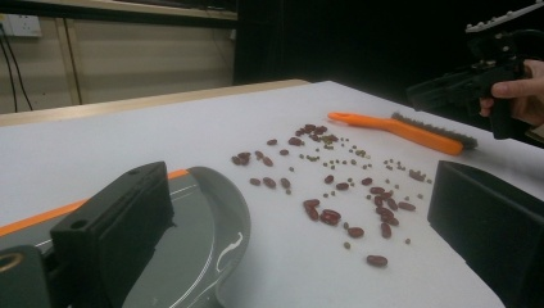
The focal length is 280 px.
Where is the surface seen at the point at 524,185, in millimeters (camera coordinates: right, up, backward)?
(331, -41, -363)

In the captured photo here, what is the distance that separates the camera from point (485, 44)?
1.184 feet

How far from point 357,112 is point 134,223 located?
521 millimetres

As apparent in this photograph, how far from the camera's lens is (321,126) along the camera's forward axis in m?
0.437

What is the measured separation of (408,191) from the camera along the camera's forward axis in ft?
1.013

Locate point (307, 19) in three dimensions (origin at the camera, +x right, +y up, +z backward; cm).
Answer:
(16.1, 61.8, -127.6)

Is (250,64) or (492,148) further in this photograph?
(250,64)

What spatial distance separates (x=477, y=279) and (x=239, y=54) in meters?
1.603

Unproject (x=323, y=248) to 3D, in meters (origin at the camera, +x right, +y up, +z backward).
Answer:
(0.040, -0.074, -0.218)

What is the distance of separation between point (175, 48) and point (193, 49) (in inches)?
4.36

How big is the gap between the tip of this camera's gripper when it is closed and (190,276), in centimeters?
11.5

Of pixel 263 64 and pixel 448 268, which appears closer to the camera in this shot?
pixel 448 268

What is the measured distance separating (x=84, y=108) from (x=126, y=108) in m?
0.059

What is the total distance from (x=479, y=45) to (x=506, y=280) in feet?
1.354

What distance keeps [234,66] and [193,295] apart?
1.647 m

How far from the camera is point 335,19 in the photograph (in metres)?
1.149

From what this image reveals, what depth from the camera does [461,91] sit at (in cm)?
37.2

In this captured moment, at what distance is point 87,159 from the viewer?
0.911ft

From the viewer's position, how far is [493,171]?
388mm

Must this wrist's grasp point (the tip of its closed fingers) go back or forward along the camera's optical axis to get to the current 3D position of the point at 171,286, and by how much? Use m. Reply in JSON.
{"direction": "forward", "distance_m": 0.057}

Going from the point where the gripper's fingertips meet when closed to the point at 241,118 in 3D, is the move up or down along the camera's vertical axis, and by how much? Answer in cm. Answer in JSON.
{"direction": "up", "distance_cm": 6.2}

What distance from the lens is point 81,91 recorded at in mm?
1293

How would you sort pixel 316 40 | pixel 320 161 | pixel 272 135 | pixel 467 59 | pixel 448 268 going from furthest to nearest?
pixel 316 40, pixel 467 59, pixel 272 135, pixel 320 161, pixel 448 268

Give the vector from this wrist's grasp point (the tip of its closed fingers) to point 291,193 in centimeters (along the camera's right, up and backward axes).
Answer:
(1.0, -3.1, -16.3)

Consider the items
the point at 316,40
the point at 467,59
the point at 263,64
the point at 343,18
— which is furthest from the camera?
the point at 263,64

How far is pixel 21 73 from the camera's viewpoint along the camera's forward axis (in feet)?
3.605
